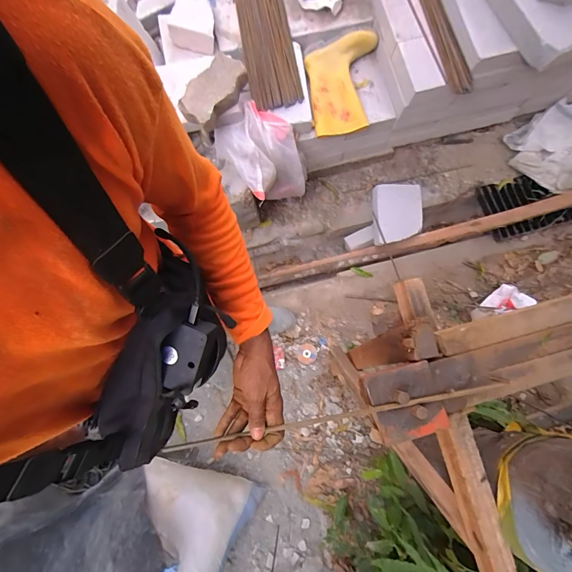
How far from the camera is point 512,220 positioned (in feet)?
4.874

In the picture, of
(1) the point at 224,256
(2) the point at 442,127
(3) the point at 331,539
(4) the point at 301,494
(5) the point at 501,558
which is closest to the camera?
(1) the point at 224,256

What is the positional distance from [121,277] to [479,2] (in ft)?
5.186

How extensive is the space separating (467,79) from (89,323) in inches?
54.87

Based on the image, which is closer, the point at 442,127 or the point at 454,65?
the point at 454,65

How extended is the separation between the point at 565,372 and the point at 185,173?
0.603 meters

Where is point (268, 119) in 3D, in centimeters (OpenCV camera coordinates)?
(-6.2, -58.8, 122.2)

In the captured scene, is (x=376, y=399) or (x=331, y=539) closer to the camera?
(x=376, y=399)

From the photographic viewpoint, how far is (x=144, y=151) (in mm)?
254

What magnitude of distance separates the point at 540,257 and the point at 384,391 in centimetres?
142.4

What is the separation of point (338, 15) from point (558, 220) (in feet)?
4.155

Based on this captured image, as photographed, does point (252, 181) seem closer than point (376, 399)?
No

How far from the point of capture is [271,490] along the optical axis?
128.9 centimetres

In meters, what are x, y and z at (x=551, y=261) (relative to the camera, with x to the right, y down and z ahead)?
(1.169, -0.106, 1.522)

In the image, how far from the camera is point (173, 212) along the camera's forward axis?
42.4 cm

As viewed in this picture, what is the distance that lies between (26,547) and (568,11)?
220.9 centimetres

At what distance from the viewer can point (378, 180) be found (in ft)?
5.278

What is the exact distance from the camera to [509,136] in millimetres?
1563

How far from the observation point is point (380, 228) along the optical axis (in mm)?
1489

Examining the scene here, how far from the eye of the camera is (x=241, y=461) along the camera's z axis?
129.5 centimetres

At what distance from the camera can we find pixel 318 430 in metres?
1.312

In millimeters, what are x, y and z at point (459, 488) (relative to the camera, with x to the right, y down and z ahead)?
(287, 335, 572)

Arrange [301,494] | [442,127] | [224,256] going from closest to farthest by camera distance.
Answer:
[224,256], [301,494], [442,127]
